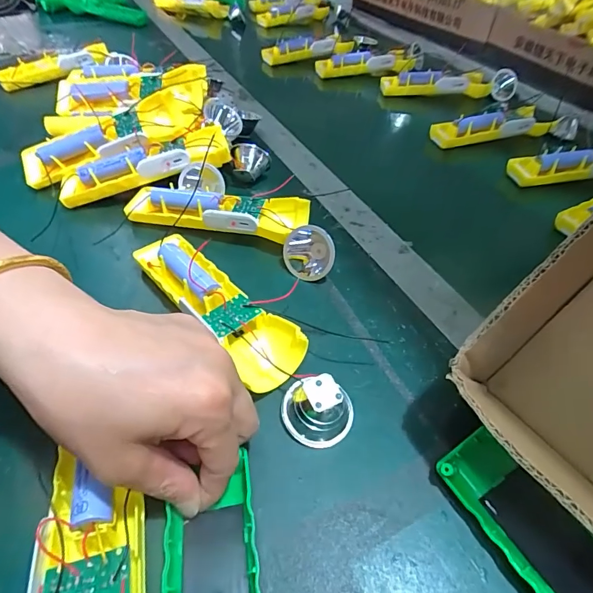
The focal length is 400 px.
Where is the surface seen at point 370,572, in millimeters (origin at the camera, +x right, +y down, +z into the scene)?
(37, 139, 203)

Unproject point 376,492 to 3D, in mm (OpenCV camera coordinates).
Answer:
(46, 111, 229)

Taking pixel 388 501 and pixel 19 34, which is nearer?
pixel 388 501

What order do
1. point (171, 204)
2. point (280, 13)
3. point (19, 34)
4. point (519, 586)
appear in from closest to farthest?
point (519, 586) → point (171, 204) → point (19, 34) → point (280, 13)

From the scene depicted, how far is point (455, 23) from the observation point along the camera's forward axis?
0.802 m

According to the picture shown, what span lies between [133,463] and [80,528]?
5.0 cm

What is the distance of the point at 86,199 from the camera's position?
1.253 feet

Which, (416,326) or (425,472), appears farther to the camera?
(416,326)

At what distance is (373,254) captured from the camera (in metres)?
0.364

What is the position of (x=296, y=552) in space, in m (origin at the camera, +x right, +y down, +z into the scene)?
(0.000, 0.132, 0.207)

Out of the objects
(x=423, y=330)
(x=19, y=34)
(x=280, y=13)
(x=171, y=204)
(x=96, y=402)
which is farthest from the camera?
(x=280, y=13)

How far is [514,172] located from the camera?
1.567 ft

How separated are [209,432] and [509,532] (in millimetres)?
168

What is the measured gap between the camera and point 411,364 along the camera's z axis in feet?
0.941

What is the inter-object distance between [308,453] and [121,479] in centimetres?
10.8

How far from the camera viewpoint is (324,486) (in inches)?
9.03

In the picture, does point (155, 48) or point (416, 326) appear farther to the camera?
point (155, 48)

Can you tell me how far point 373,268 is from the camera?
13.94 inches

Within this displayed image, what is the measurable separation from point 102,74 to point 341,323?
16.43 inches

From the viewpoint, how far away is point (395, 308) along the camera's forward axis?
322 millimetres

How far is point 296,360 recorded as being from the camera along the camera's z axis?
274mm

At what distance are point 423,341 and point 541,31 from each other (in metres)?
0.739

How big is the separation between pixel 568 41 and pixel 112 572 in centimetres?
89.6
